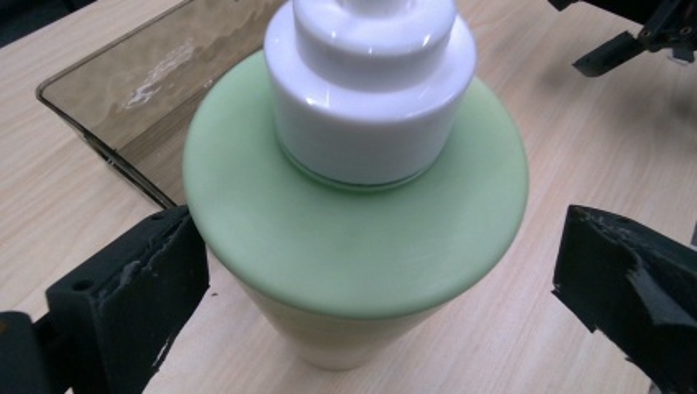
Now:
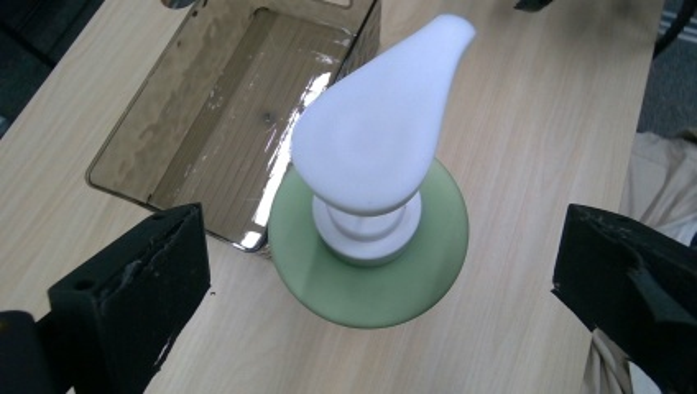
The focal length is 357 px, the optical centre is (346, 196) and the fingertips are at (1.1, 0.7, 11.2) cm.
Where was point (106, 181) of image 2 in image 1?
[65, 104]
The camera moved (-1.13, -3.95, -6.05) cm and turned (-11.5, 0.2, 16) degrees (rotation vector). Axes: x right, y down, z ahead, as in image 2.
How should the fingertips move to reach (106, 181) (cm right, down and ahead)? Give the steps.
Match in image 1: (65, 104)
Lens distortion: small
With the camera's turn undone = (65, 104) rotated by (11.5, -0.2, -16) degrees = (23, 112)
Shift in x = 23 − 106 = -83 px
Pixels from centre = 23 − 346 = -323 px
Depth = (focal length × move right − pixels from centre × move ahead) ÷ shift = (357 × (-1.13) − (-323) × (-6.05)) ÷ (-83) = (-403.41 − 1954.15) ÷ (-83) = -2357.56 ÷ (-83) = 28.4 cm
Right of the camera ≈ -19.4 cm
Down from the camera ≈ -1.2 cm
From the fingertips = (right, down, depth) − fingertips = (-19.4, -1.2, 28.4) − (1.1, 0.7, 11.2) = (-20.5, -1.9, 17.2) cm
Would the fingertips close on that exact spot? no
